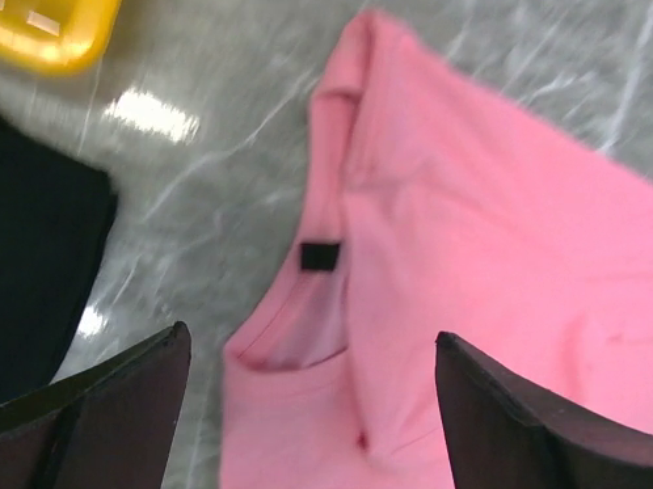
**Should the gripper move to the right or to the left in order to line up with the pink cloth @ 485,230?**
right

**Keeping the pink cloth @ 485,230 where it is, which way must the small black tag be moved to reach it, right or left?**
right

